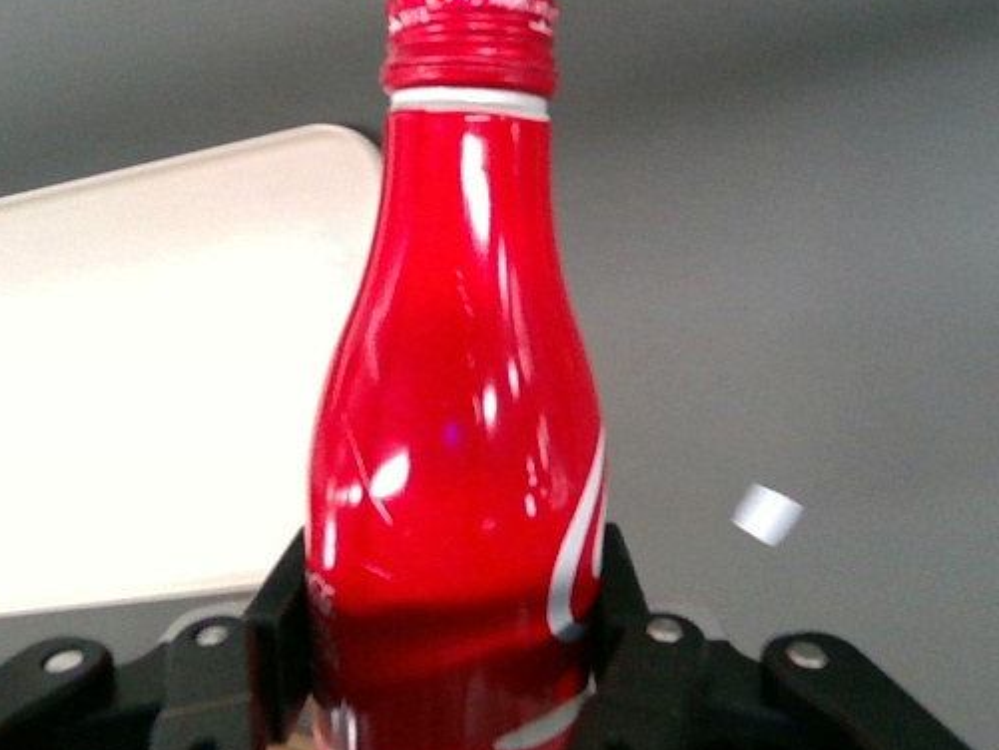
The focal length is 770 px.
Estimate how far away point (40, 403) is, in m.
0.481
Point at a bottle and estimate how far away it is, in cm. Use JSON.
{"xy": [455, 525], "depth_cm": 11.2}
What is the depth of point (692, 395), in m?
0.420
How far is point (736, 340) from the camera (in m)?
0.412
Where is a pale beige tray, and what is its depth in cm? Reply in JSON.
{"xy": [92, 358], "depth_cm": 47.1}
